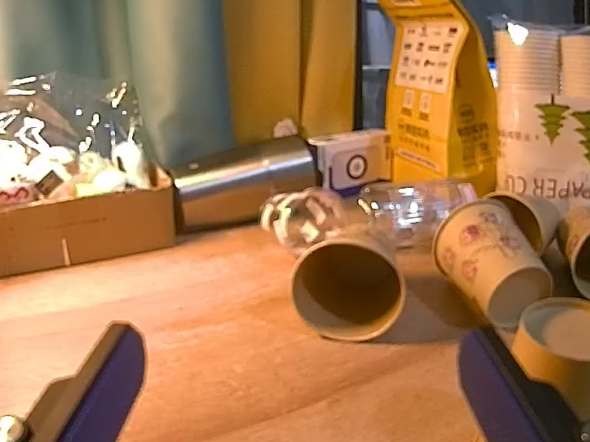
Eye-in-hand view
To centre the yellow bag at 438,91, which direction would be counterproductive to pan, left or right?
left
If this photo were rotated 90 degrees counterclockwise, would the cardboard box at 46,234 end up nearer the top or bottom?
bottom
